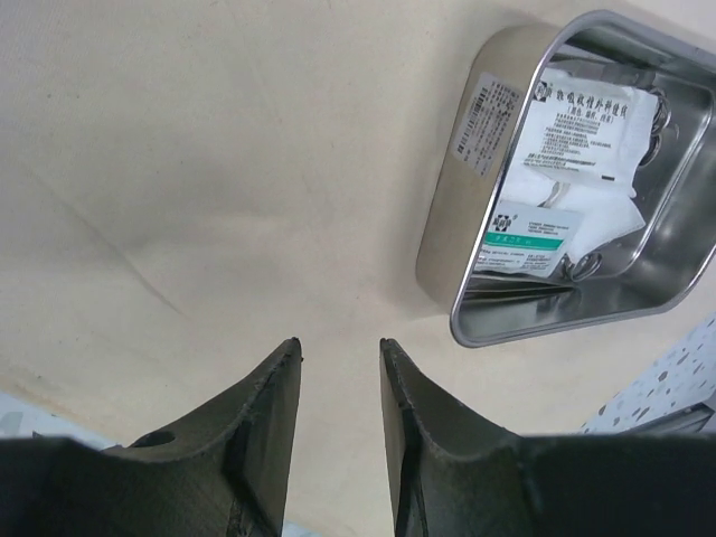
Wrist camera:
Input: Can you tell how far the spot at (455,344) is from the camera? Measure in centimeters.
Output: 30.0 centimeters
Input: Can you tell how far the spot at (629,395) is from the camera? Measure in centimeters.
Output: 51.2 centimeters
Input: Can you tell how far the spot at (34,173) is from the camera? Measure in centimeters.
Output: 14.6 centimeters
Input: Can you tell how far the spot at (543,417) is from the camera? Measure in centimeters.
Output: 42.8 centimeters
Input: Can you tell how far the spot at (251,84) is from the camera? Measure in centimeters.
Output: 16.3 centimeters
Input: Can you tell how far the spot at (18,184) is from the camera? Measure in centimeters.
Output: 14.5 centimeters
